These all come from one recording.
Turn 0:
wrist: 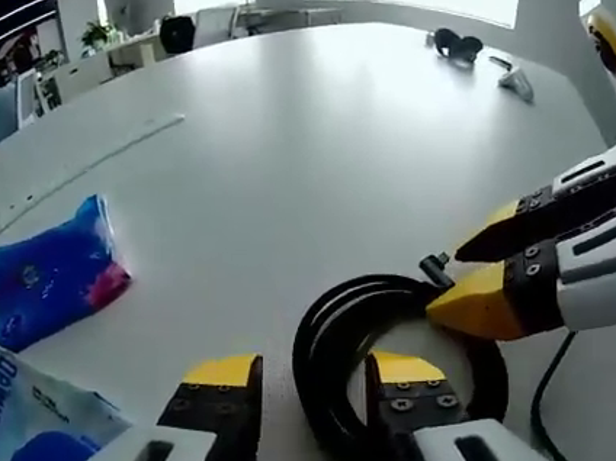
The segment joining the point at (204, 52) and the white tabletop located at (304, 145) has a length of 28.8 inches.
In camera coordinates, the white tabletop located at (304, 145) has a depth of 11.8 inches.
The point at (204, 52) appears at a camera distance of 30.7 inches.
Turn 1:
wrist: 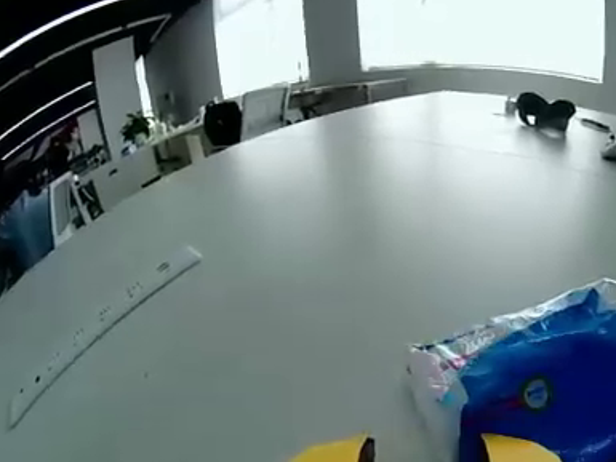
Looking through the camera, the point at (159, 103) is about 211.6 inches away.
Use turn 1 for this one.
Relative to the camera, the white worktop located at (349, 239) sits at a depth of 12.1 inches.
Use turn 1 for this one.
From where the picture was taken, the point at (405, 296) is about 8.6 inches away.
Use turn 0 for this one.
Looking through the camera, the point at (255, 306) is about 6.5 inches away.
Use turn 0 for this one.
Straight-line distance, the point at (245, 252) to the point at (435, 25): 88.8 inches.
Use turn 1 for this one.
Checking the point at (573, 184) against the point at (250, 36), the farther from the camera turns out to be the point at (250, 36).
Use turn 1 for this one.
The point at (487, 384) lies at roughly 4.1 inches from the camera.
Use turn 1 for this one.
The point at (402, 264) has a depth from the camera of 10.0 inches.
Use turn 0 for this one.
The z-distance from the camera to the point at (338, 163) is 10.8 inches.
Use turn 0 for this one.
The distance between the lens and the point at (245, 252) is 7.7 inches.
